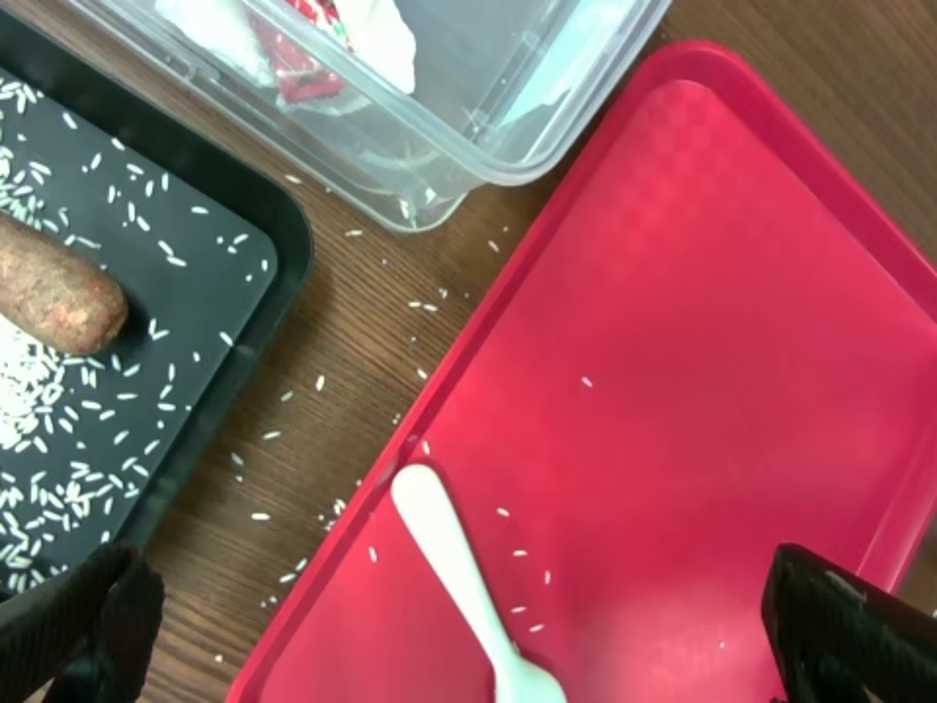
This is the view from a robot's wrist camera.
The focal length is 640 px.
EE-frame delta to the black tray at pixel (x=276, y=223) (inches; positive means left and down and forward)	+3, +0, +7
